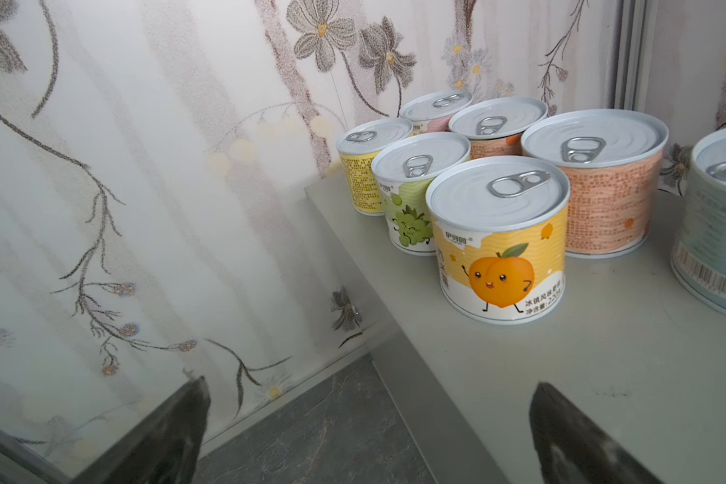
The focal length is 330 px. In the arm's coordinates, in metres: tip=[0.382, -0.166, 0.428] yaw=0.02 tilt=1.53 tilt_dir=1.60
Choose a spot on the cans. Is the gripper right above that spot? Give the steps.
Cans: at (500, 231)
Spot straight below the gripper: below the image
Gap right in the image ~ 0.064 m
Gap up in the image ~ 0.072 m
Image right, in the arm's axes = (cos(yaw), sin(yaw)) = (cos(0.02), sin(0.02)) = (1.000, 0.020)
Image up, in the arm's axes = (-sin(yaw), cos(yaw)) = (-0.020, 1.000)
Move = gap right * image right + gap up * image up = 0.064 * (1.000, 0.020) + 0.072 * (-0.020, 1.000) = (0.063, 0.073) m
New position = tip + move = (0.382, -0.166) + (0.063, 0.073) = (0.445, -0.093) m
Length of the move = sqrt(0.063**2 + 0.073**2) = 0.096 m
Lined up (within 0.02 m)? 0.096 >= 0.02, so no
